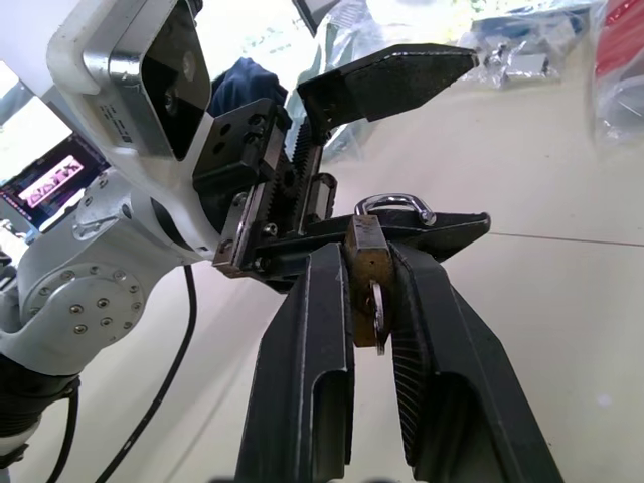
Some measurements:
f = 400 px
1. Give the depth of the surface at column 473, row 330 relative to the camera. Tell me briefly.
It's roughly 6.5 cm from the lens.
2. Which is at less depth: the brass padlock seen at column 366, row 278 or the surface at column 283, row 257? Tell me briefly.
Looks like the brass padlock seen at column 366, row 278.
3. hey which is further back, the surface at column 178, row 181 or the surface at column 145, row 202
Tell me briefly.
the surface at column 145, row 202
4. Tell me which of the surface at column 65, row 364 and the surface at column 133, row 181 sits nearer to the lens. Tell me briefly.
Looks like the surface at column 133, row 181.
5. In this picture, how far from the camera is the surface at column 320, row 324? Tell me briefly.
The camera is 6.6 cm from the surface at column 320, row 324.
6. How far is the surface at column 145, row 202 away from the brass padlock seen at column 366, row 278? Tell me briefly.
It comes to 11.8 cm.
